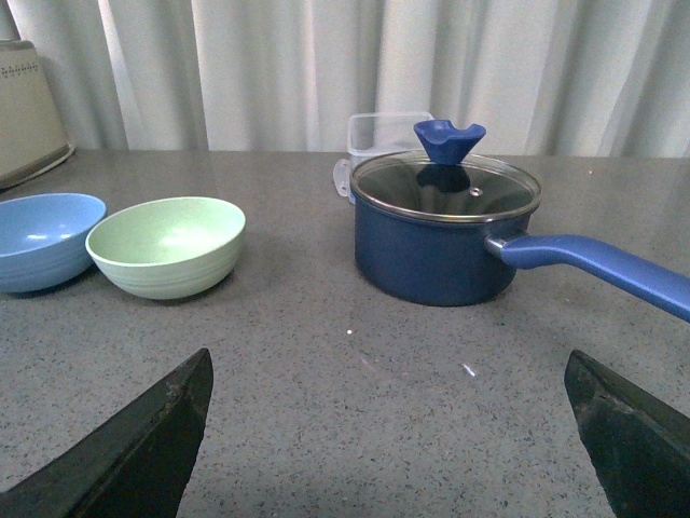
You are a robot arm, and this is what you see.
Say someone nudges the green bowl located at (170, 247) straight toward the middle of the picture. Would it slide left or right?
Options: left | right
right
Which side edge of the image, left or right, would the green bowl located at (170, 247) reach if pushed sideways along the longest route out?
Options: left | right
right
